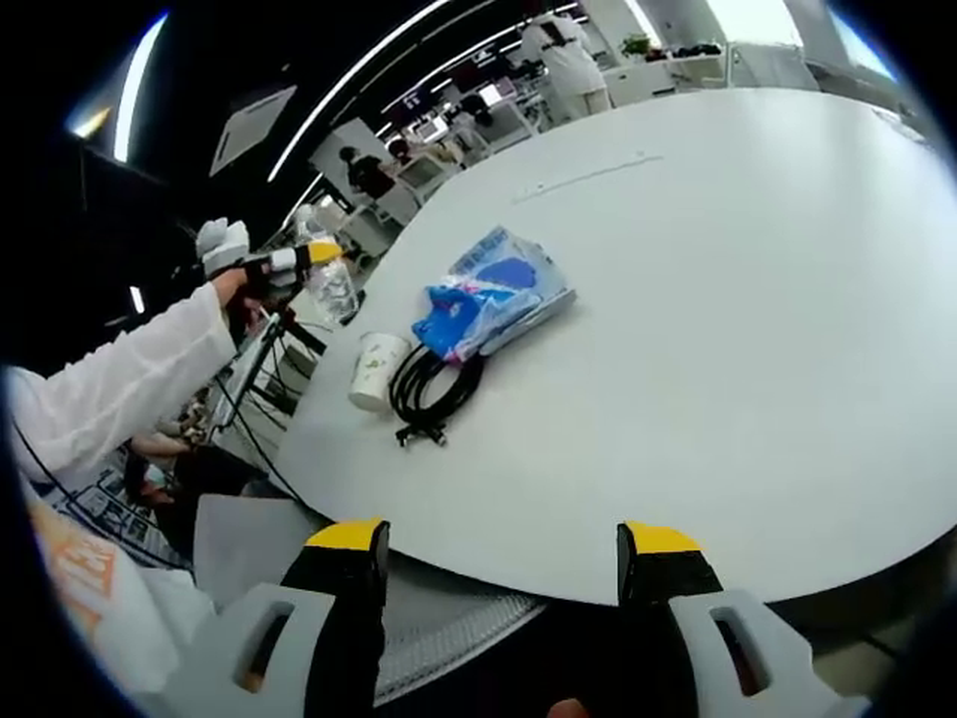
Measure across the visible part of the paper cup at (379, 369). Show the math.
True span ≈ 9.4 cm
Opposite edges: (367, 411), (390, 333)
Span in pixels = √((390 - 367)² + (411 - 333)²) = 81 px
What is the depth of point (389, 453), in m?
0.315
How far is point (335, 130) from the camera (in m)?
3.578
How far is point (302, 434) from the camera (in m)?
0.486
